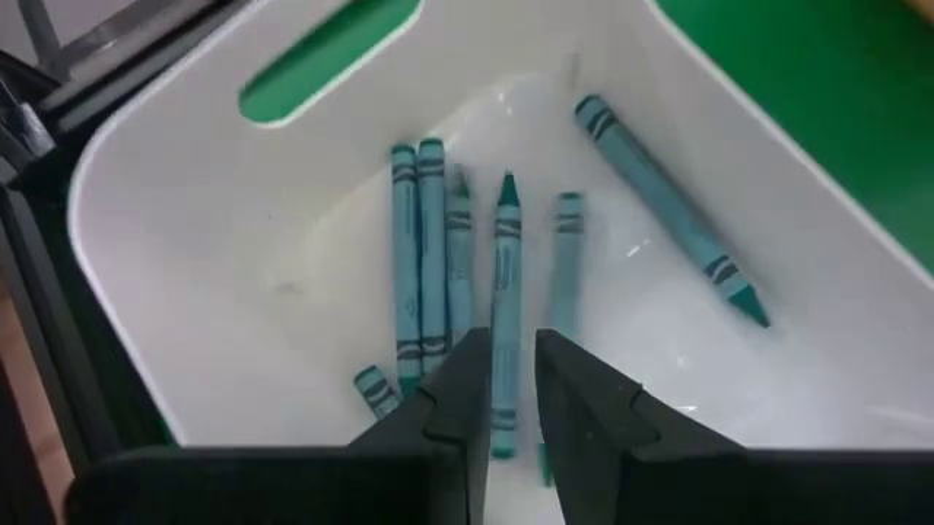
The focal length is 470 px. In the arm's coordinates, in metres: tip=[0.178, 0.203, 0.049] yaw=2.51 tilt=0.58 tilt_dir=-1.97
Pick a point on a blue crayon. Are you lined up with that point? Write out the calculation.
Blue crayon: at (505, 277)
Going straight down, the gripper lands at: (523, 354)
Error right in the picture ~ -0.005 m
Error up in the picture ~ 0.024 m
Picture right, in the arm's axes = (cos(yaw), sin(yaw)) = (cos(2.51), sin(2.51)) = (-0.807, 0.590)
Picture up, in the arm's axes = (-sin(yaw), cos(yaw)) = (-0.590, -0.807)
Move = error right * picture right + error up * picture up = -0.005 * (-0.807, 0.590) + 0.024 * (-0.590, -0.807) = (-0.010, -0.022) m
Target = tip + move = (0.178, 0.203) + (-0.010, -0.022) = (0.168, 0.181) m
Length of the move = sqrt((-0.010)**2 + (-0.022)**2) = 0.024 m
Lined up (within 0.02 m)? 0.024 >= 0.02, so no
